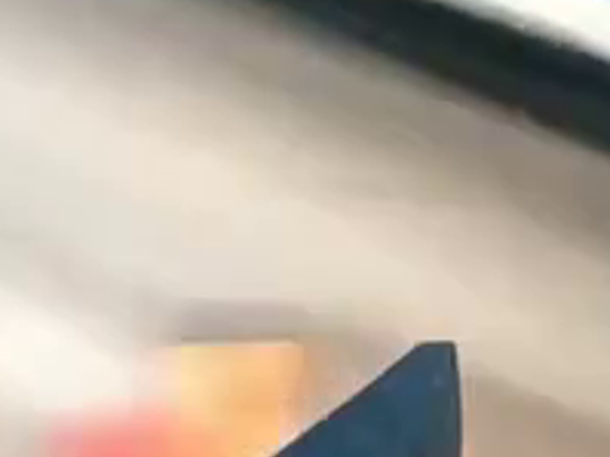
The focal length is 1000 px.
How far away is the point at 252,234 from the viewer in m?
0.279

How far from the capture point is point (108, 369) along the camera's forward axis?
11.09 inches

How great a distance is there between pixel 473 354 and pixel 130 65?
0.131 meters

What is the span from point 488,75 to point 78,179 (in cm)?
11.9

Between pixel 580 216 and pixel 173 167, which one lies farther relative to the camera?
pixel 173 167

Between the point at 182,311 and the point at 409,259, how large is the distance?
0.062 m

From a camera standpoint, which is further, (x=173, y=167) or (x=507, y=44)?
(x=173, y=167)

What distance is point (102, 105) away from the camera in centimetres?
30.2

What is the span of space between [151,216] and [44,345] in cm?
4.4

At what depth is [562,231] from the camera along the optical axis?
9.94 inches

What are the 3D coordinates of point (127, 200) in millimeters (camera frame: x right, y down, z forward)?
(-47, -8, 292)

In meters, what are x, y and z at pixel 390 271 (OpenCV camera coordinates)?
(0.023, 0.011, 0.264)

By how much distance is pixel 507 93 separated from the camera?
262 mm

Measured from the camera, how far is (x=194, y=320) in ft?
0.911

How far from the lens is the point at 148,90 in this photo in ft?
0.981

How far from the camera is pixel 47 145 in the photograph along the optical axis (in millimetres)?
304

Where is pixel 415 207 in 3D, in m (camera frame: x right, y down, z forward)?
(0.030, -0.006, 0.266)

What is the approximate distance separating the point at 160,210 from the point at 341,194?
0.051 m

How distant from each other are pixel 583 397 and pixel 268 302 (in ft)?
0.285

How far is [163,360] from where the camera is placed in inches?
10.92

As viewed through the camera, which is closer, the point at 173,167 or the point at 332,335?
the point at 332,335
